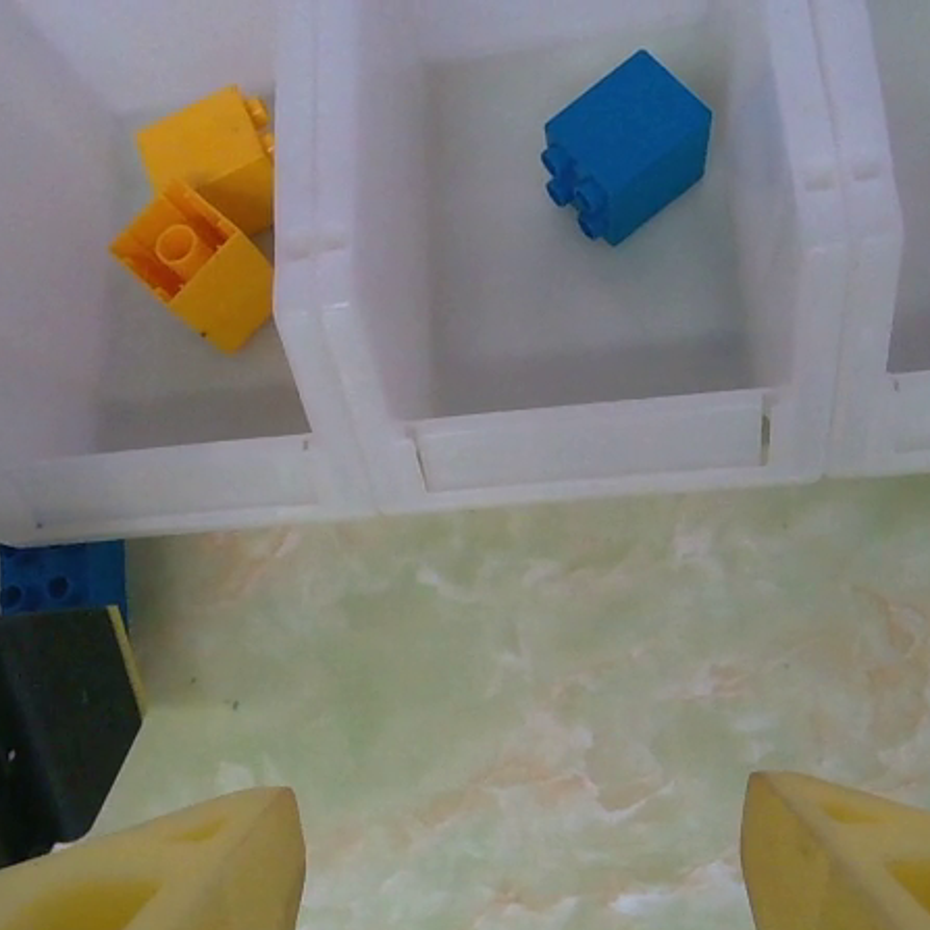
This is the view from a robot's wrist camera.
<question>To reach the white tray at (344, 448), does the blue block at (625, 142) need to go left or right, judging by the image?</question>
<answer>left</answer>
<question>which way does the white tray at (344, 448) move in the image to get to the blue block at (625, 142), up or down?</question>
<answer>up</answer>
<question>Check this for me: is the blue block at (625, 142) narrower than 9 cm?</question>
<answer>yes</answer>
